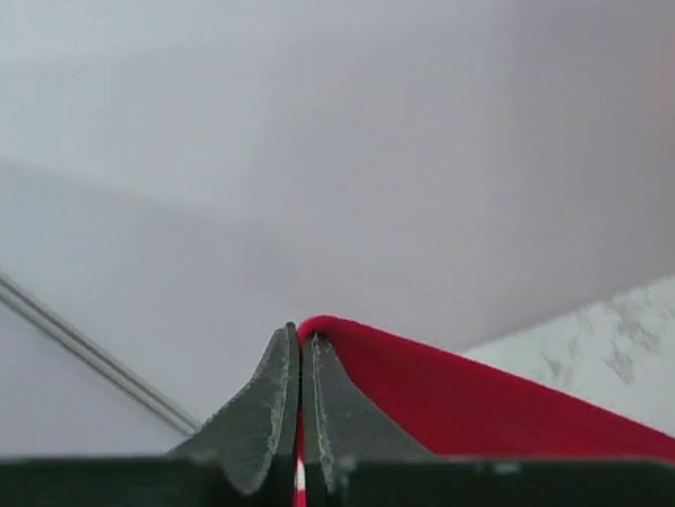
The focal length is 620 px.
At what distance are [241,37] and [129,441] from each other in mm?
745

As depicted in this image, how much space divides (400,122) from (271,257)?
0.903 ft

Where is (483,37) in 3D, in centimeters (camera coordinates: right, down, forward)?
(14.3, -21.2, 60.9)

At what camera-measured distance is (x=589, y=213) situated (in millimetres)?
723

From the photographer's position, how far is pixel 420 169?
71.9cm

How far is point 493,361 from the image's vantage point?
0.86 m

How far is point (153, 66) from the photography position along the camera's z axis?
0.68 meters

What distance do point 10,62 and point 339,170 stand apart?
409 mm

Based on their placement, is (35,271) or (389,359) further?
(35,271)

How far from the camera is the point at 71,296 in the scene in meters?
0.98

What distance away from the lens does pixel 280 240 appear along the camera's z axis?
82.6 cm

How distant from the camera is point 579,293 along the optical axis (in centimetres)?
80.5

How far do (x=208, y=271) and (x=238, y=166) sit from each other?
0.20 metres

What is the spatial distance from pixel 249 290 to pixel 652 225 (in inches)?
20.87

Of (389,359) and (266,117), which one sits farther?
(266,117)

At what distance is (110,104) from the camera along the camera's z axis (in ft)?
2.38

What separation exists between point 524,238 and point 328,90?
0.30m

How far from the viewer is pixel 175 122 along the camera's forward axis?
2.386 feet

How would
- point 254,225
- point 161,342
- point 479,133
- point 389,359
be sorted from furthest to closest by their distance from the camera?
1. point 161,342
2. point 254,225
3. point 479,133
4. point 389,359

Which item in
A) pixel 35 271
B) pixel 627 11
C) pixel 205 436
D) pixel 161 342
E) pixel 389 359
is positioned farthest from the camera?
pixel 161 342

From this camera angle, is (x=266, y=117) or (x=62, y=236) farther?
(x=62, y=236)

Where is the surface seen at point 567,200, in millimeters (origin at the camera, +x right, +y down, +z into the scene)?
(263, -60, 716)

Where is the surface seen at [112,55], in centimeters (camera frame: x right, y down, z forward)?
(-25.4, -22.3, 68.1)
